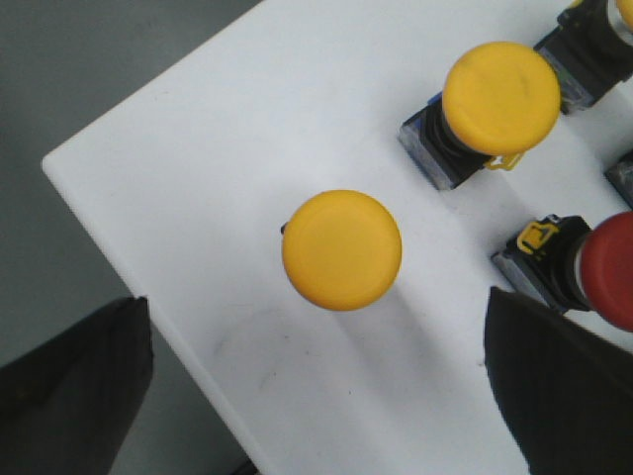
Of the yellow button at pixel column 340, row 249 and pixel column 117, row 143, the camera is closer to the yellow button at pixel column 340, row 249.
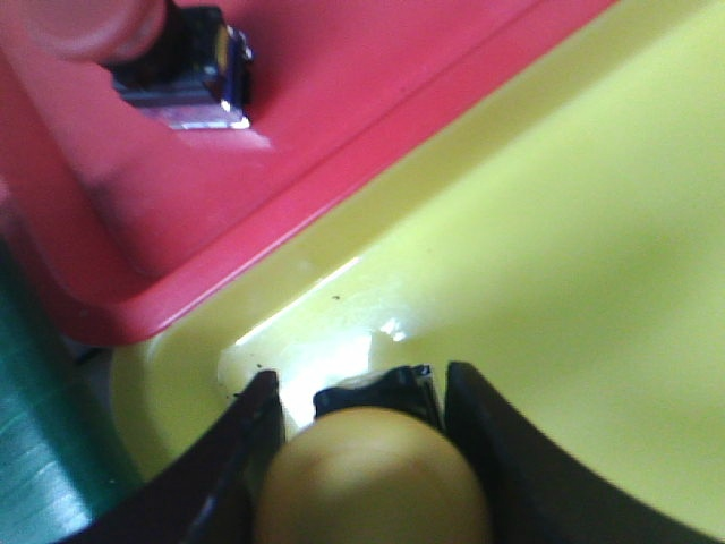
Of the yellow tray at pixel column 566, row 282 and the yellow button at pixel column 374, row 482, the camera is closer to the yellow button.
